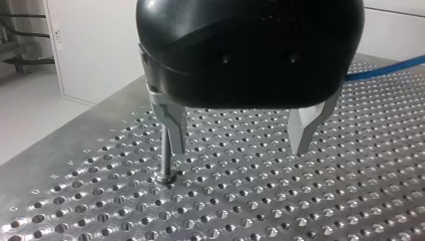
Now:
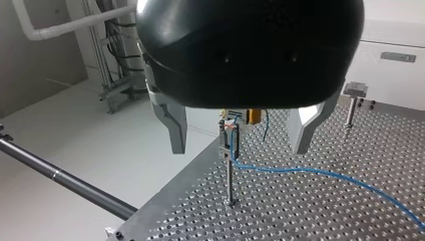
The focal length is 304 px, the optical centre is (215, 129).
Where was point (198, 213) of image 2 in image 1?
[97, 203]
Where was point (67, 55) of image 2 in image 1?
out of view
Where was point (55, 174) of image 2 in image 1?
out of view
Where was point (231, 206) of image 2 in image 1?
[167, 184]
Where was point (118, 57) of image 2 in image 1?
[2, 15]
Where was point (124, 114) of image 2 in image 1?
[9, 91]
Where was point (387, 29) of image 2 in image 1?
out of view
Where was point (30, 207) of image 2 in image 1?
out of view
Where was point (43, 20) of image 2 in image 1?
out of view
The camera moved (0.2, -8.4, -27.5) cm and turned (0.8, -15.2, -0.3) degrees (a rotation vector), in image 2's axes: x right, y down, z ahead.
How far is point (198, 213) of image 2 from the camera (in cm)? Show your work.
Match in image 1: (97, 203)
Lens distortion: small
Without the rotation = (97, 203) rotated by (-0.8, 15.2, 0.3) degrees = (182, 202)
Disparity in x = 182 - 198 = -16 px
Pixels from centre = 182 - 215 = -33 px
Depth = (focal length · move right - pixels from centre · move ahead) / disparity = (304 · 0.2 - (-33) · (-27.5)) / (-16) = (60.8 - 907.5) / (-16) = -846.7 / (-16) = 52.9 cm
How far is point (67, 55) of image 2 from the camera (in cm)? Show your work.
Match in image 1: out of view, so can't triangulate
Depth by eye ≈ 260.5 cm
